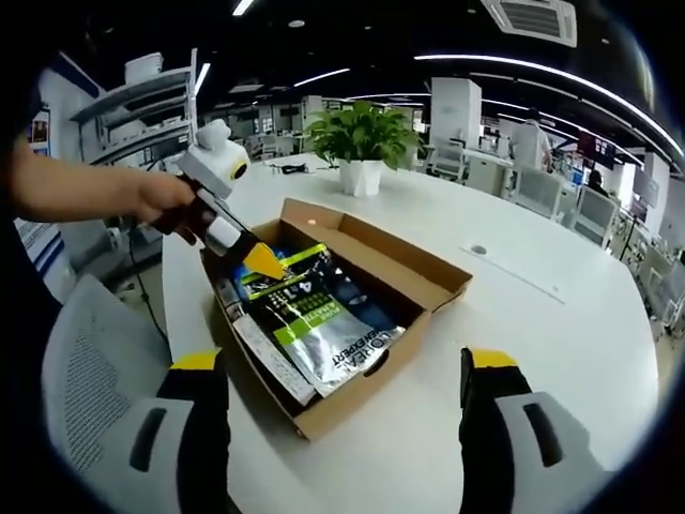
**What's the distance to the surface at column 404, row 391 from the camera position? Answer in metres. Format: JSON**
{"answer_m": 0.212}

**depth of the surface at column 427, row 394
Answer in metres. Format: JSON**
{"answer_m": 0.205}

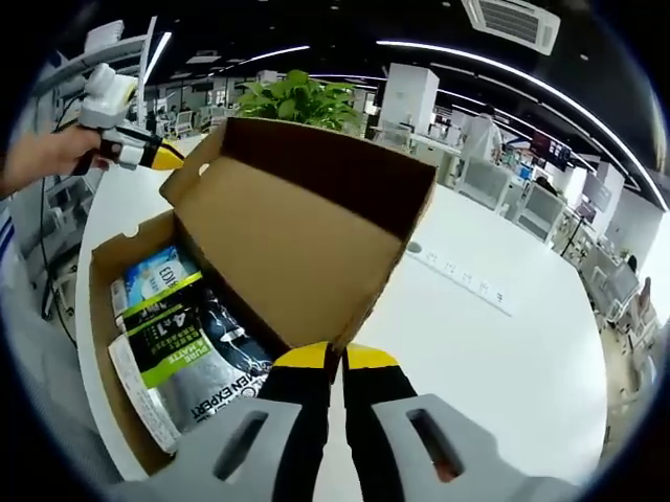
**What's the distance to the surface at column 511, row 231 from the camera position? Answer in metres. Format: JSON**
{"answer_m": 0.620}

**depth of the surface at column 443, row 134
Answer in metres. Format: JSON**
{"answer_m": 4.417}

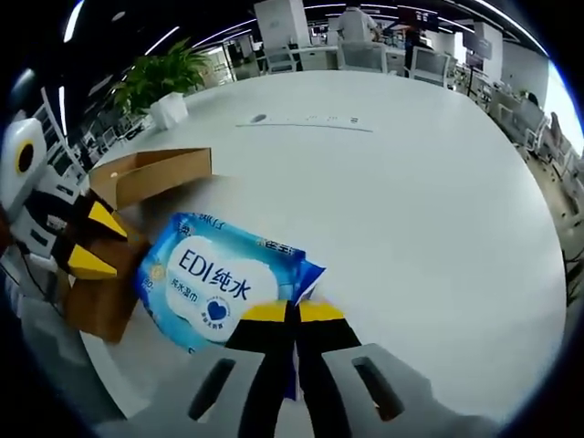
**What's the distance to the surface at column 156, row 246 from the camera position? Answer in metres. Format: JSON**
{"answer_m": 0.162}

**depth of the surface at column 165, row 230
Answer in metres. Format: JSON**
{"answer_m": 0.174}

